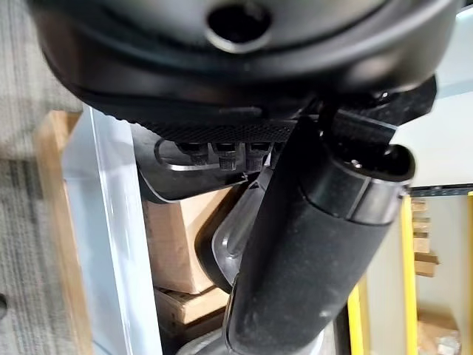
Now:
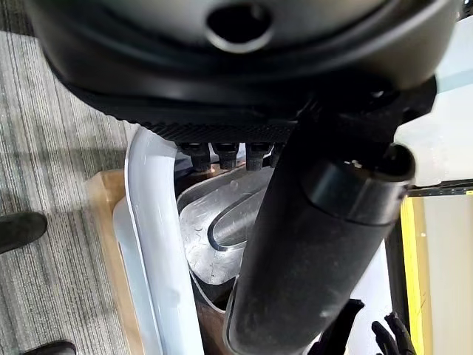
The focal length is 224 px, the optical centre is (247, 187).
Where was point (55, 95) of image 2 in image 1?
[12, 41]
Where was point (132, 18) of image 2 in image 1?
on the gripper
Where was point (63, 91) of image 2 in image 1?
[20, 39]
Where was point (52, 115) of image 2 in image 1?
[6, 60]
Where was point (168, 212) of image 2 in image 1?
hidden
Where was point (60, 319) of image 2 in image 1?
out of view
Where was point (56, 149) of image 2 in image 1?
[4, 95]
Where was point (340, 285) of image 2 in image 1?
on the gripper
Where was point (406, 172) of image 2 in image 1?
on the gripper
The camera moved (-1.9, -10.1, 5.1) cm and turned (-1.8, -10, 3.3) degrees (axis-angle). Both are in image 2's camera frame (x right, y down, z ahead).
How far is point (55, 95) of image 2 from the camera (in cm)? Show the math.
In image 1: (12, 41)
Lens distortion: too large to triangulate
Depth ≈ 48.3 cm
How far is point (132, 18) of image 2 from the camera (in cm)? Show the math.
In image 1: it moves with the camera, so can't triangulate
Depth ≈ 4.4 cm
